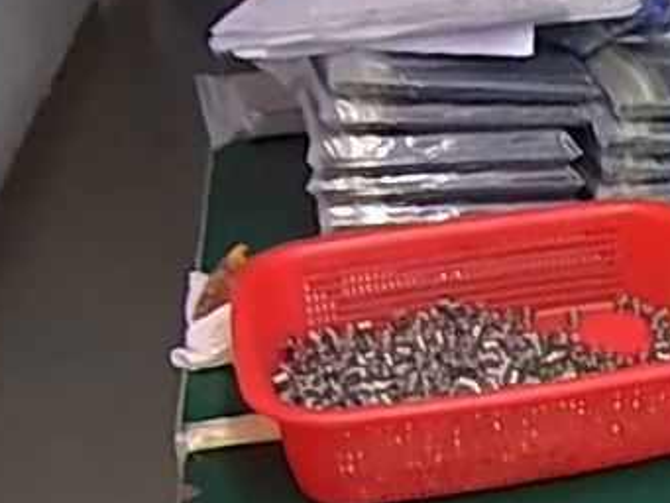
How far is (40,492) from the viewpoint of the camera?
2.128m

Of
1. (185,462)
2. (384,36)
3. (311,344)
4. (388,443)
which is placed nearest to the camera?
(388,443)

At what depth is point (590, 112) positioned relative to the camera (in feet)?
2.593

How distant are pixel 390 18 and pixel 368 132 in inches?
3.38

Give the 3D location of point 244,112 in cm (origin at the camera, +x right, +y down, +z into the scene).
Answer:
(-9.0, -14.3, 118.5)

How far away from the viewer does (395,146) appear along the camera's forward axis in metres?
0.770

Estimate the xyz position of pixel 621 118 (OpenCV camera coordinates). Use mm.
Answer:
(197, -92, 744)

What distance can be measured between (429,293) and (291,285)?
0.298ft

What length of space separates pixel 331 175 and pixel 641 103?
0.220 metres

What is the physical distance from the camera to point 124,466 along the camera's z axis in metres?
2.117

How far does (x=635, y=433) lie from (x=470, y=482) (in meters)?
0.090

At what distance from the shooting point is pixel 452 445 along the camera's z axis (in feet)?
1.757

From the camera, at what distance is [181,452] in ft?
2.101

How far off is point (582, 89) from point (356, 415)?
1.221ft

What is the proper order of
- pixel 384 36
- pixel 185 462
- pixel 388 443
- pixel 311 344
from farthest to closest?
pixel 384 36 → pixel 311 344 → pixel 185 462 → pixel 388 443

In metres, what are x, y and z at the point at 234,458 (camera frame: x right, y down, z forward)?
(-0.055, 0.116, 0.620)

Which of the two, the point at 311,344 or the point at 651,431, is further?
the point at 311,344

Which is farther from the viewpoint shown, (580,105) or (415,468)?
(580,105)

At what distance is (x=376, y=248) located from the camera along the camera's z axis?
698mm

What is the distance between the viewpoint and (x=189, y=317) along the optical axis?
74.8 centimetres

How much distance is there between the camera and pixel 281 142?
1.186 metres

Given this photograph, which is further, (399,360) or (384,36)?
(384,36)

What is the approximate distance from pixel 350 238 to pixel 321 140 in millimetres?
90
